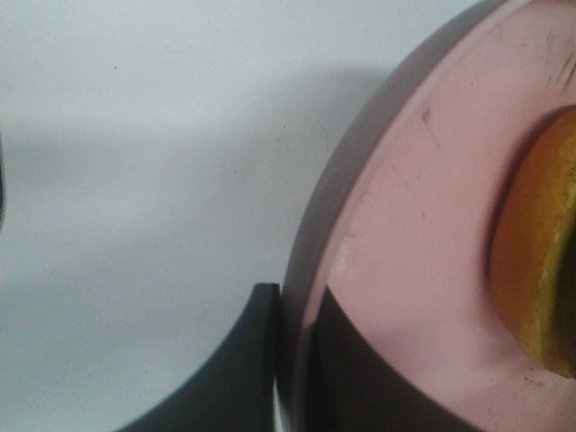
the surface at x=388, y=415 or the bun near x=540, y=270 nearer to camera
Answer: The surface at x=388, y=415.
i need the depth for the surface at x=345, y=91
Round it. Say it as you would aloud.
Answer: Twenty-seven centimetres.
Compare the depth of the surface at x=103, y=49 and the surface at x=439, y=265. Which is farther?
Answer: The surface at x=103, y=49.
